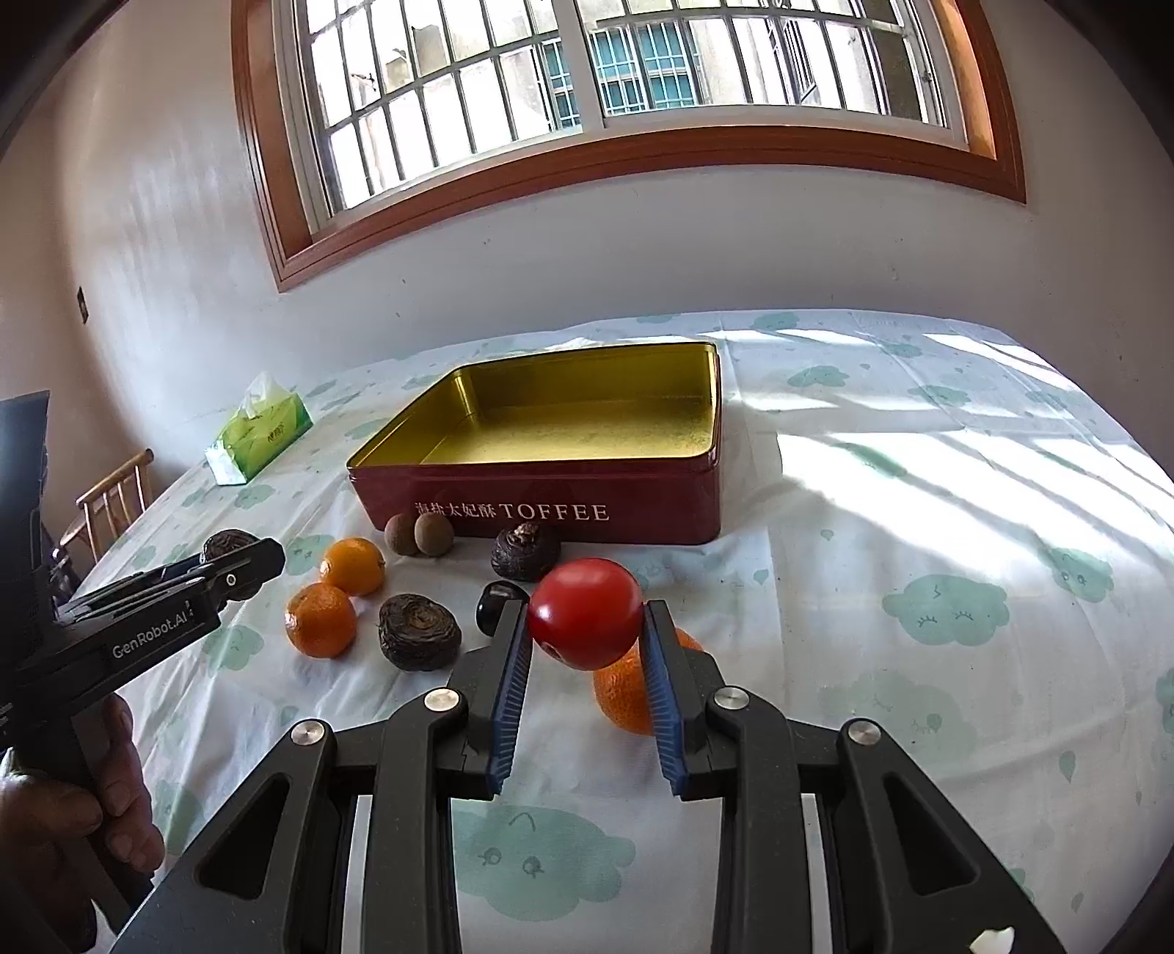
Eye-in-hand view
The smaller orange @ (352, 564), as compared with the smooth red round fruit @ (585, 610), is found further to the left in the image.
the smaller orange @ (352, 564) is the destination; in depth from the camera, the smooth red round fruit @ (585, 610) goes farther
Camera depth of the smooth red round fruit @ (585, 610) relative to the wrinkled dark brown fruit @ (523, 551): closer.
